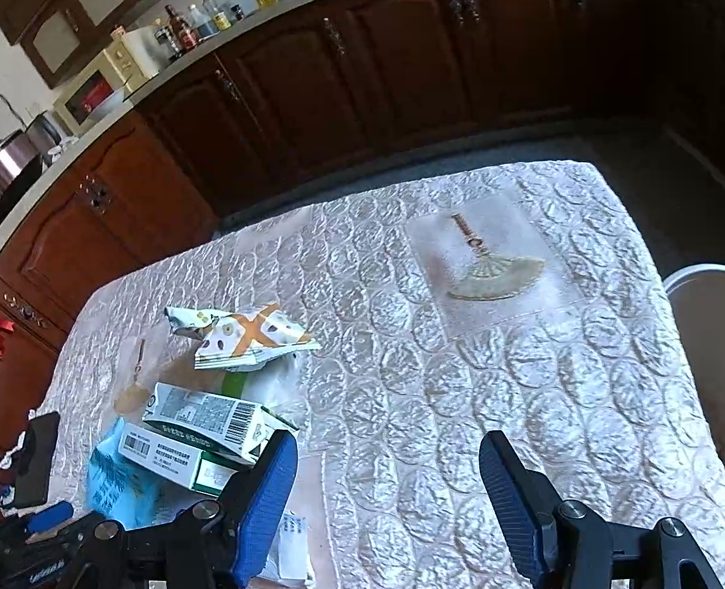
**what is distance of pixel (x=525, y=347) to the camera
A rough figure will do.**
Roughly 211 millimetres.

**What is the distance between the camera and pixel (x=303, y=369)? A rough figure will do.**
Roughly 270 millimetres.

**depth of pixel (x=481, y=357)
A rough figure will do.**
Roughly 219 millimetres.

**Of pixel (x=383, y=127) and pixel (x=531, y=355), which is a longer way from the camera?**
Pixel (x=383, y=127).

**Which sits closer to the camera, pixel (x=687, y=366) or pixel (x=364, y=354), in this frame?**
Pixel (x=687, y=366).

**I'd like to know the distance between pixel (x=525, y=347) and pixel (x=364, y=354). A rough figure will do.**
Roughly 111 millimetres.

